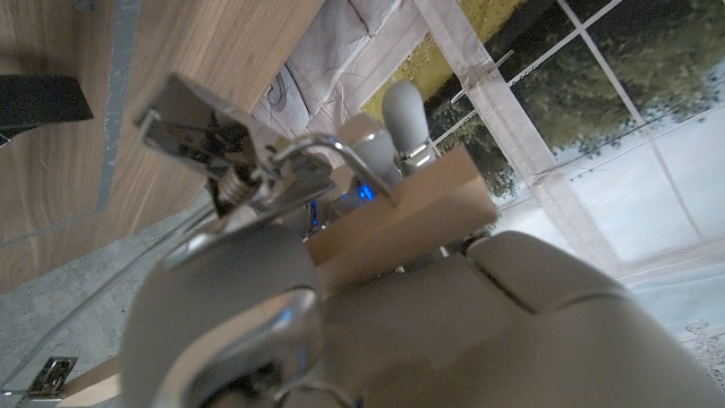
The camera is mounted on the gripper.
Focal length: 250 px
1. Find which of point column 121, row 245 and point column 77, row 53 lies farther from the camera.
point column 121, row 245
2. Find which of point column 655, row 303 and point column 581, row 27 lies farther from the camera.
point column 655, row 303
3. Find which of point column 519, row 49 and point column 382, row 83 lies farther from the camera.
point column 382, row 83
4. depth of point column 357, row 79
[cm]
43.3
5. How far does point column 121, row 245 sit from point column 655, row 303 in cm?
107.9
6. What's the 3D distance point column 382, row 83 to point column 581, row 27 in cm?
24.6
7. Not the pixel distance, the real one: how far is point column 357, row 79 from point column 519, row 49 in cm?
23.7
